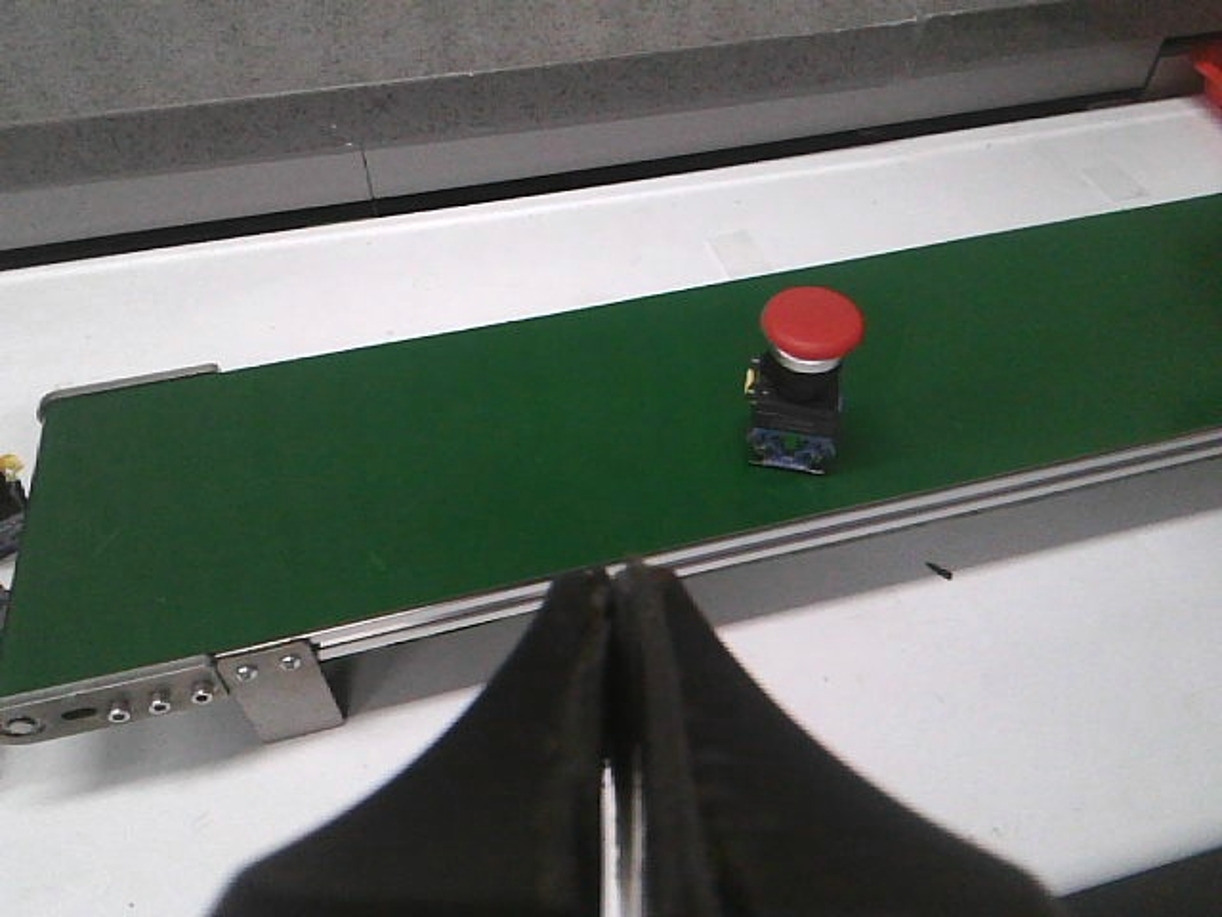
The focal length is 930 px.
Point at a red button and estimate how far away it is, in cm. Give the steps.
Pixel: (812, 323)
Edge pixels: (762, 323), (863, 323)
Size in pixels = 863 - 762 = 101 px
True size ≈ 3.8 cm
Distance from the camera = focal length * true size / size in pixels = 930 * 3.8 / 101 = 35.0 cm
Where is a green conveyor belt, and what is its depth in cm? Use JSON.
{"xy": [231, 511], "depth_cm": 38.4}
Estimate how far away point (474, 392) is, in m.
0.427
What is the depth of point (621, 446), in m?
0.405
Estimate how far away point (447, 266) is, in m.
0.591
